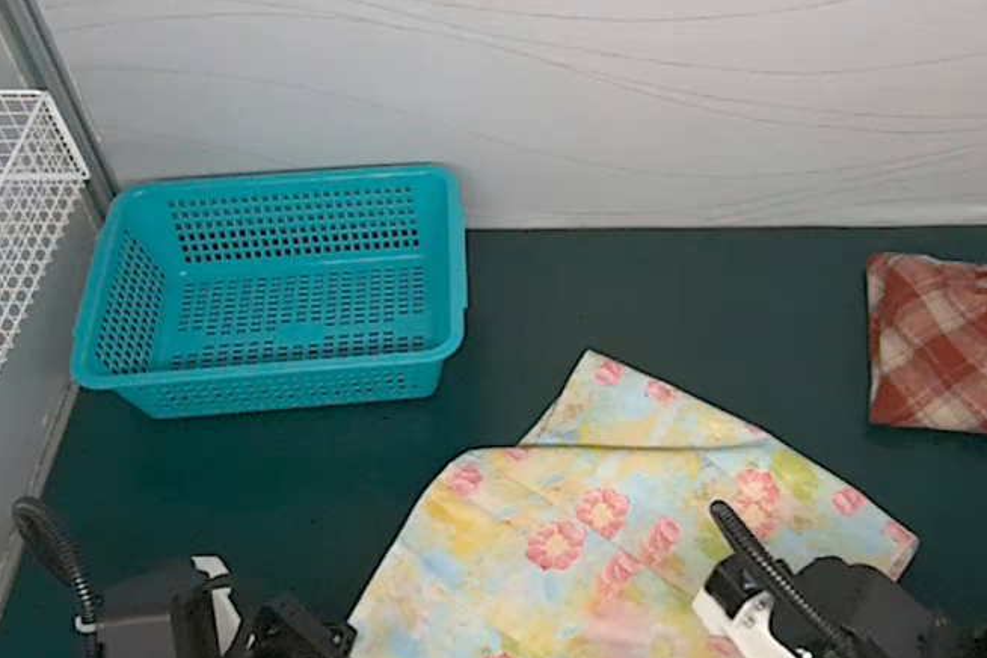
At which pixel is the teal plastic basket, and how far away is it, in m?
(334, 289), 1.188 m
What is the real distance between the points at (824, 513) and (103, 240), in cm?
74.4
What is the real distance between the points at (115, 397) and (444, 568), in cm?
35.9
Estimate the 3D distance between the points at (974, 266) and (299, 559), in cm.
76.0
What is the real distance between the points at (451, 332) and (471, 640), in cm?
27.9
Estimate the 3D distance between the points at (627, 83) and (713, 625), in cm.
61.8
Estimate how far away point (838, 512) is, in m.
0.990
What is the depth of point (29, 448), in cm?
109.7
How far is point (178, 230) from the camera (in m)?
1.161
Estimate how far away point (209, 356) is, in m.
1.125
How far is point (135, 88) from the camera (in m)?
1.128
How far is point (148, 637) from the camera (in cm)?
60.2
